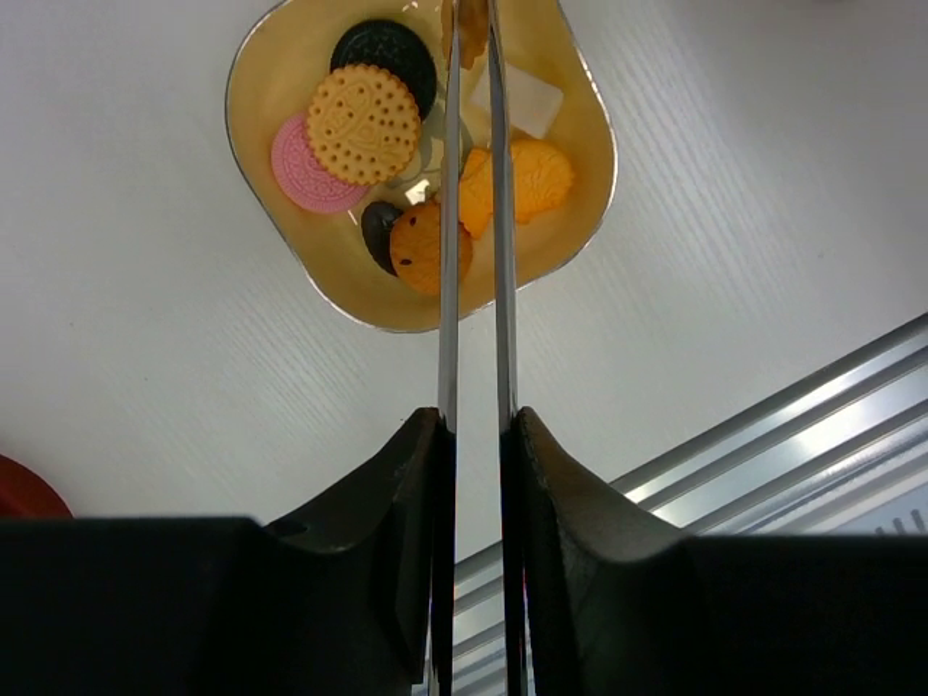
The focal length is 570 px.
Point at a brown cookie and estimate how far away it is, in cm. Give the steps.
Position in the image: (363, 122)
Edge pixels: (363, 65), (363, 184)
Apparent size = 184 - 65 = 119 px
Actual size ≈ 4.7 cm
Depth = focal length × actual size / apparent size = 570 × 4.7 / 119 = 22.5 cm
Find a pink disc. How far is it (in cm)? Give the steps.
Position in the image: (308, 184)
Edge pixels: (277, 135), (345, 210)
Apparent size = √((345 - 277)² + (210 - 135)²) = 101 px
Actual size ≈ 4.2 cm
Depth = focal length × actual size / apparent size = 570 × 4.2 / 101 = 23.7 cm
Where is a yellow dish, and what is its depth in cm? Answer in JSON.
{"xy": [282, 58], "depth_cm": 23.2}
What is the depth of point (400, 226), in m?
0.251
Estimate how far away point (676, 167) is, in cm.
26.8
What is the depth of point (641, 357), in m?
0.299
